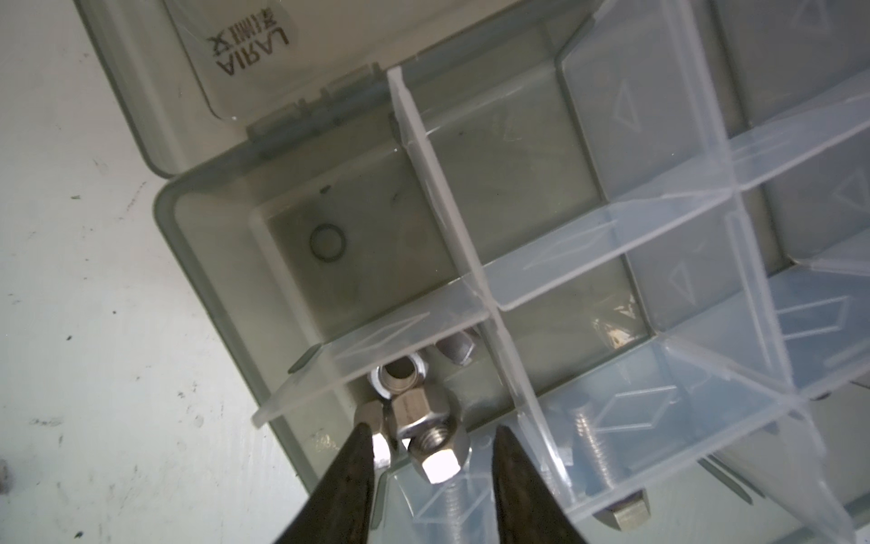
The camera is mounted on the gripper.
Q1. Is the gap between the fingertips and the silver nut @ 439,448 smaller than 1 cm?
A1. No.

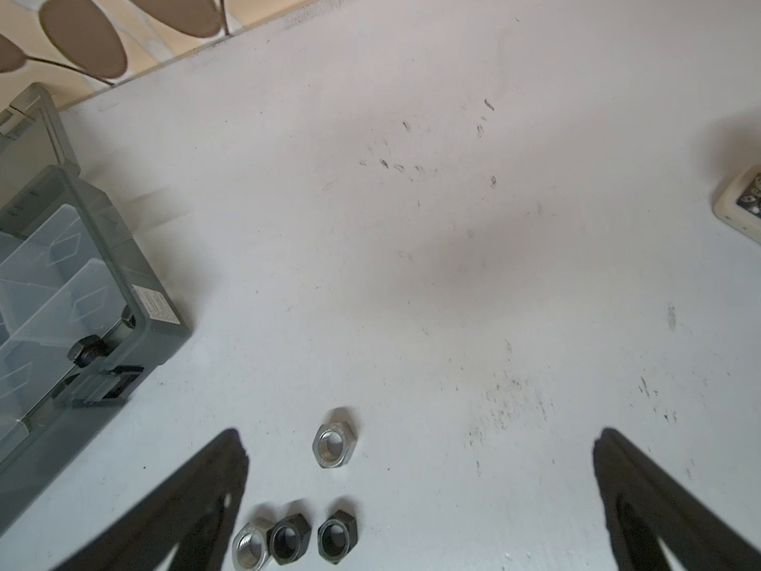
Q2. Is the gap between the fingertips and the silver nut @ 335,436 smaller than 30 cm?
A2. Yes.

